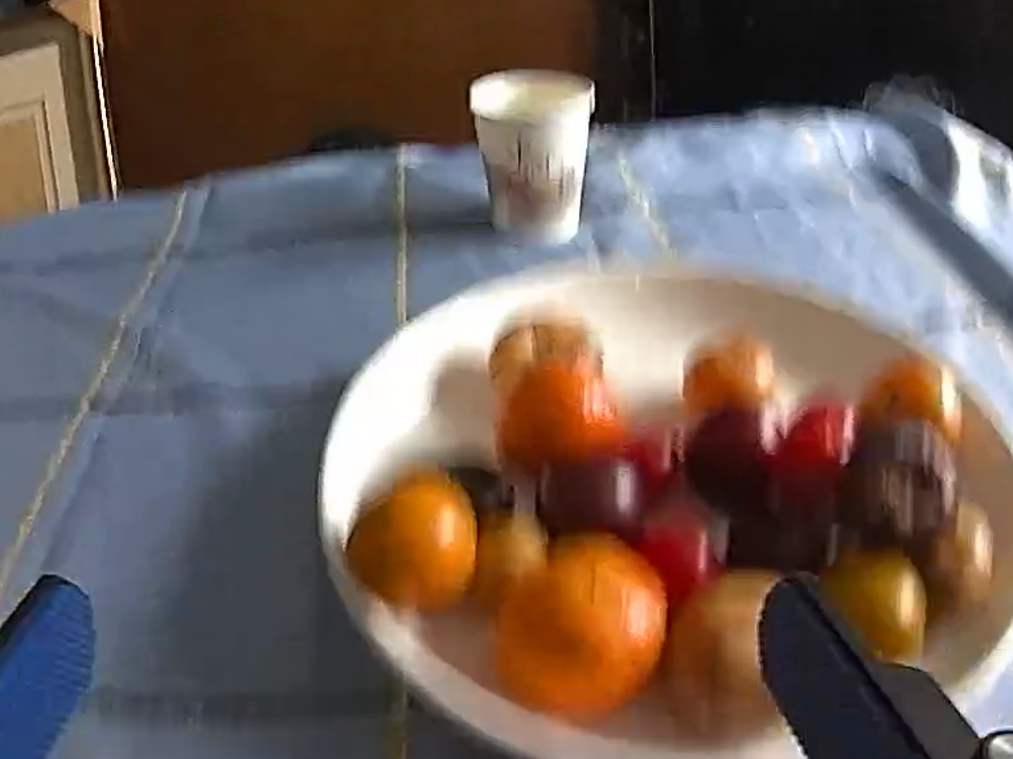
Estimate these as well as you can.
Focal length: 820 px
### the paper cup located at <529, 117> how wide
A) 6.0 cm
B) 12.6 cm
A

